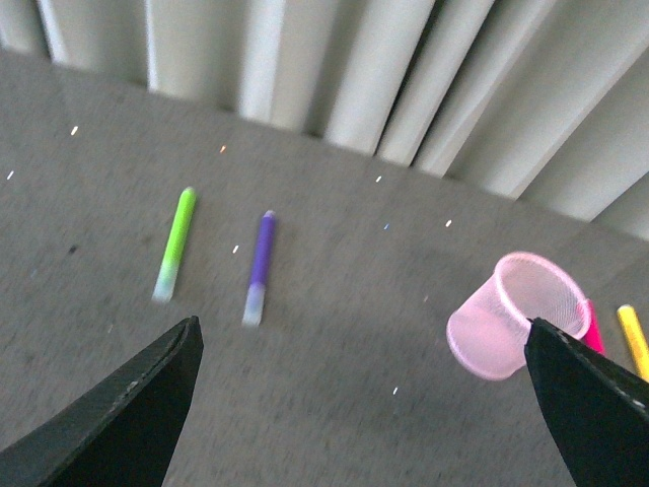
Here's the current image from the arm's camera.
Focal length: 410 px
(1) I want to add a text label beside the cup on its side away from the gripper. Should it go to the right or left of the cup?
Solution: right
(2) Suppose a robot drags the cup a little to the right. Relative to the image, is that toward the centre or away from the centre?
Solution: away from the centre
